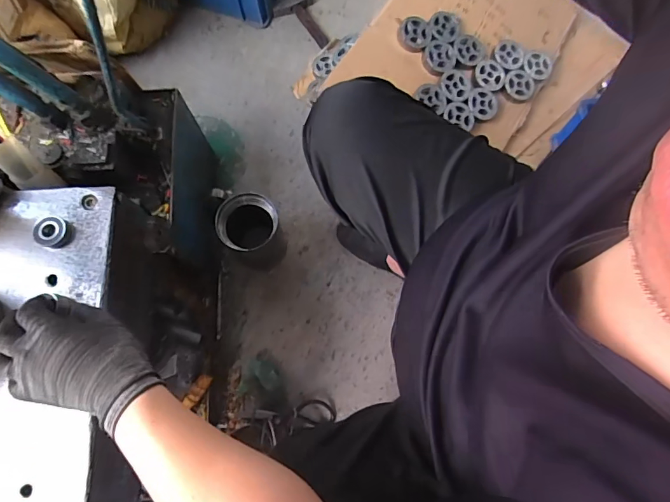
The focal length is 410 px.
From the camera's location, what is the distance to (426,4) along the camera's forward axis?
1078mm

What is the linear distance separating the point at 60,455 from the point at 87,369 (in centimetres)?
12.9

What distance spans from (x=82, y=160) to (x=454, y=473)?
657mm

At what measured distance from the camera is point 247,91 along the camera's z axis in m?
1.092

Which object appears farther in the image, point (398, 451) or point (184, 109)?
point (184, 109)

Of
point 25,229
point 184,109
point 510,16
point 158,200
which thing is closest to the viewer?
point 25,229

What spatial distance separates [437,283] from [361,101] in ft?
0.769

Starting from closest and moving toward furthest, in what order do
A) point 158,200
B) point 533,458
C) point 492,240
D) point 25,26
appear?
point 533,458, point 492,240, point 158,200, point 25,26

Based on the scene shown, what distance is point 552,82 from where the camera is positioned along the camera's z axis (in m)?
1.078

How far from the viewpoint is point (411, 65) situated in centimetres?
98.1

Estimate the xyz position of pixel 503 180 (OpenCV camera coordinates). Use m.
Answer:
(0.210, -0.089, 0.515)

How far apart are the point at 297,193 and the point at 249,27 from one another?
52.0cm

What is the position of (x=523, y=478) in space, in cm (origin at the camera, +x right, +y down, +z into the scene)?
(11.4, 13.8, 25.0)

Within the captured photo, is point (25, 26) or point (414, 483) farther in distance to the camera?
point (25, 26)

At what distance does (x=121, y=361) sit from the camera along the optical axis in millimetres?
410

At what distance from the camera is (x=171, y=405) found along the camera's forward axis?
1.304 ft

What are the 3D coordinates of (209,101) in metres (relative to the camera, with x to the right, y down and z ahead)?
(-0.330, -0.394, 1.086)

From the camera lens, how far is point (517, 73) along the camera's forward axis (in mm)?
1037

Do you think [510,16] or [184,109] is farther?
[510,16]

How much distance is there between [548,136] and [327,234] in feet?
2.018

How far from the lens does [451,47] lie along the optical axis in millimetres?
1007

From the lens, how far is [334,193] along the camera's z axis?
546 millimetres

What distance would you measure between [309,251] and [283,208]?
5.05 inches
